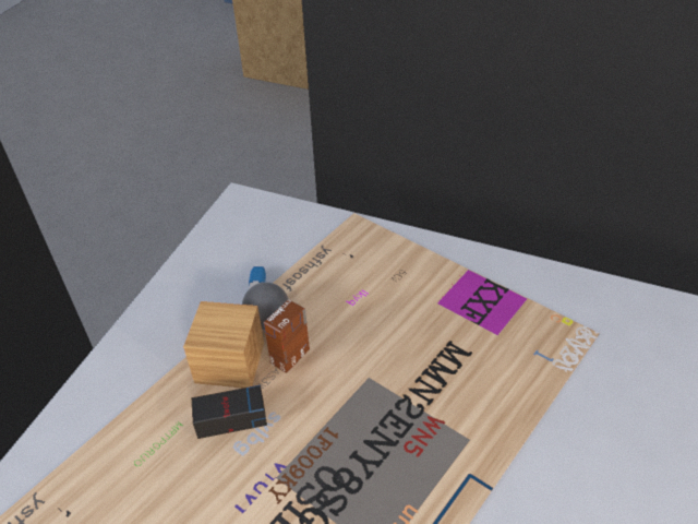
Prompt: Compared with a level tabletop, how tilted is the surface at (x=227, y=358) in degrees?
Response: 90 degrees

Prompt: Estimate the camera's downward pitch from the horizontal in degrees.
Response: 44 degrees

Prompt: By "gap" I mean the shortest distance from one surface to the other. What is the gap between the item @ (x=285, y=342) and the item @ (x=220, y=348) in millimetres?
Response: 11 millimeters

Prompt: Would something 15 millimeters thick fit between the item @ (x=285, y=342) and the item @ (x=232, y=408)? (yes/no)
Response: Yes

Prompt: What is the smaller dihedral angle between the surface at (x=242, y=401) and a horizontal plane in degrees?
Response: 0 degrees

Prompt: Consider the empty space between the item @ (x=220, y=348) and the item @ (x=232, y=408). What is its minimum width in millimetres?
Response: 14 millimeters

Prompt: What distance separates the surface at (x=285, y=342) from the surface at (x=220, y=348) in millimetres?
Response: 52 millimeters

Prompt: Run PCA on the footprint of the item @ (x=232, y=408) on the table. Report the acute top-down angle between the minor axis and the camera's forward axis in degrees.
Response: 12 degrees

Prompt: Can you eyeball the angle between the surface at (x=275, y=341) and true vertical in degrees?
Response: 0 degrees

